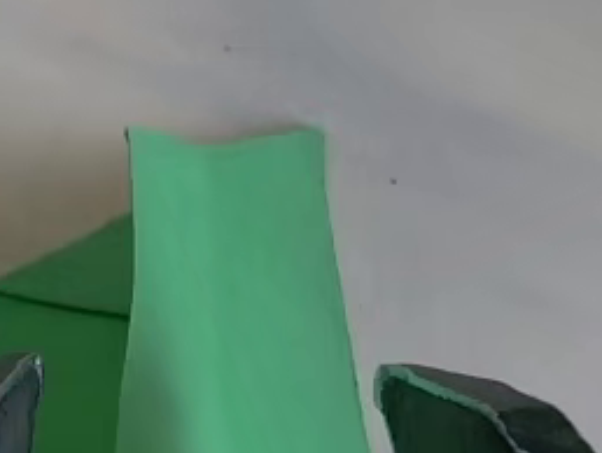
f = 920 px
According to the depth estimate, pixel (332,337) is 7 inches from the camera.
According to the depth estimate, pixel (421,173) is 9 inches from the camera.
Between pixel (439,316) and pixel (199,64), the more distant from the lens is pixel (199,64).
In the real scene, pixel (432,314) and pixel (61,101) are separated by 4 inches, point to point.
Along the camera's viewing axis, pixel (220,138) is 8 inches out.
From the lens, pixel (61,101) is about 8 inches away.
